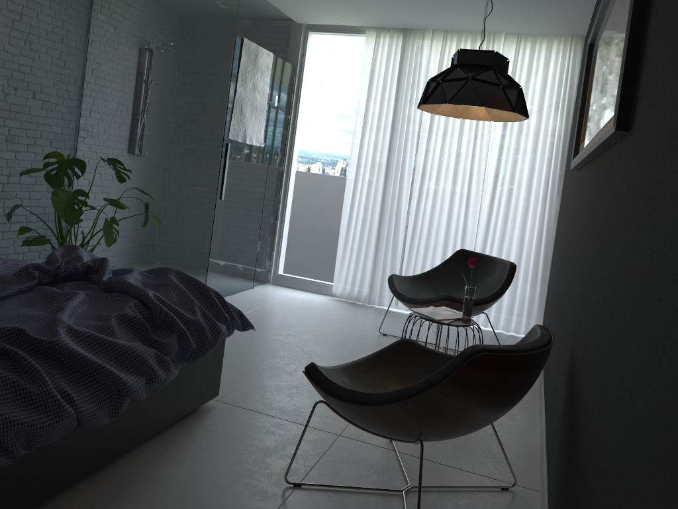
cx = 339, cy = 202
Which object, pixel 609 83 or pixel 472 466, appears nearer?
pixel 609 83

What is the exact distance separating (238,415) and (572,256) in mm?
1674

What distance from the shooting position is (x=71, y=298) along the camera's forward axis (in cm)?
210

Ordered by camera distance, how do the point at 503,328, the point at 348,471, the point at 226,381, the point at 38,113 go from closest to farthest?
1. the point at 348,471
2. the point at 226,381
3. the point at 38,113
4. the point at 503,328

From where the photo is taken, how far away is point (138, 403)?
2.17m

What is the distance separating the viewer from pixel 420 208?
5145mm

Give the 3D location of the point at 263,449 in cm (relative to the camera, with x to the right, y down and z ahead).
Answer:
(-30, 100, 237)

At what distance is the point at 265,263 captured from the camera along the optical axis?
553 cm

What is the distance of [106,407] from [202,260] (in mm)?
2793

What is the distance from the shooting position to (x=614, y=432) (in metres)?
1.02

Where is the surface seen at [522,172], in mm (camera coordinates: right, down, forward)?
(1528, -246, 4865)

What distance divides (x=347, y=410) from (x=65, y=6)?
13.6 ft

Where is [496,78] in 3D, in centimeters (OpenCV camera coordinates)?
(81, -63, 298)

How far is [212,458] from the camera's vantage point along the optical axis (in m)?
2.25

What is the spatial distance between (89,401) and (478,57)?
2.40 m

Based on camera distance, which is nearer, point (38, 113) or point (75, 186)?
point (38, 113)

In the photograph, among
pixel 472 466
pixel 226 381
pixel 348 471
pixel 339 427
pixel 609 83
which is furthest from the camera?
pixel 226 381

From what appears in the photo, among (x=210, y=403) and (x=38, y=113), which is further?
(x=38, y=113)

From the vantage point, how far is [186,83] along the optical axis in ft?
15.1

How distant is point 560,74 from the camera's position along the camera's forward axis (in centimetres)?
475

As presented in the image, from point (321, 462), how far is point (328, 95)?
3.82 metres

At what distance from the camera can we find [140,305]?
2.12 metres

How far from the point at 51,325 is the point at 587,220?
6.10 ft
